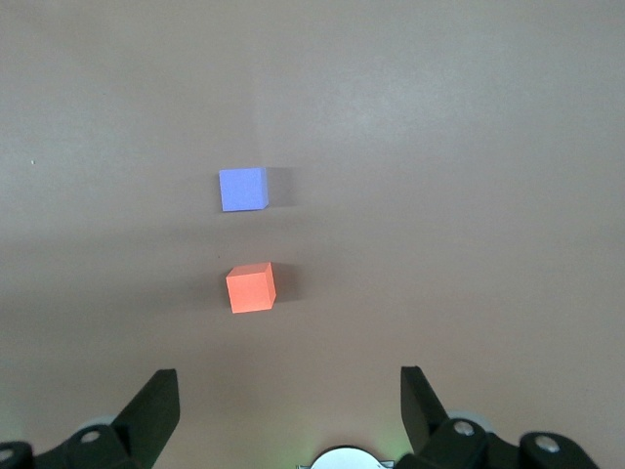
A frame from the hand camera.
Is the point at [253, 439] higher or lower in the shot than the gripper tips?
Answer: lower
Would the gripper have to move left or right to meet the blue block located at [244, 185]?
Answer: left
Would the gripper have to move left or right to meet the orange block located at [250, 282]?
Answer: left
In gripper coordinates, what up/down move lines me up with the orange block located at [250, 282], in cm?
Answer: 5.9 down
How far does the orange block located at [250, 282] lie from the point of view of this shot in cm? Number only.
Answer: 57.7
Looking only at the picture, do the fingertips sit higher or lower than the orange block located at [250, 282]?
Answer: lower
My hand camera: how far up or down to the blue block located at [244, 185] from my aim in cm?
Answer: 8.8 up
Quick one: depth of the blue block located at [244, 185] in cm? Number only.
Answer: 54.9
